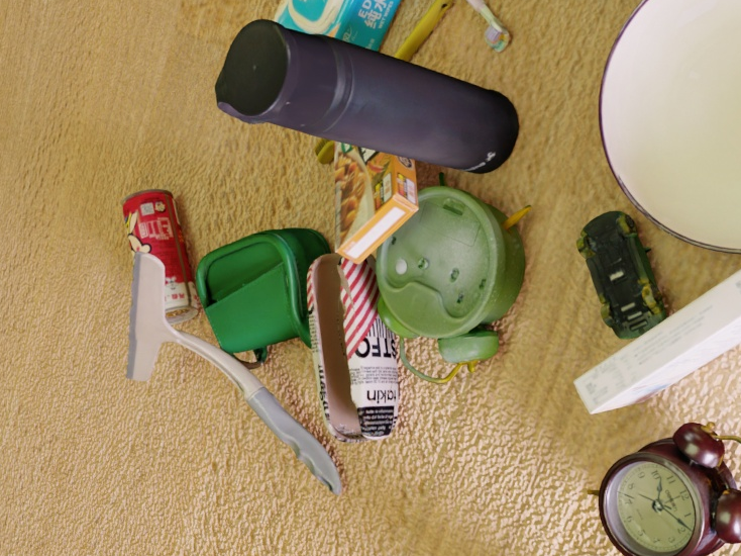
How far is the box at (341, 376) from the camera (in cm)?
78.7
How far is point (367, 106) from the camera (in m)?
0.623
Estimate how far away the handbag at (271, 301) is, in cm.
84.9
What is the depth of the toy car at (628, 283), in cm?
64.9
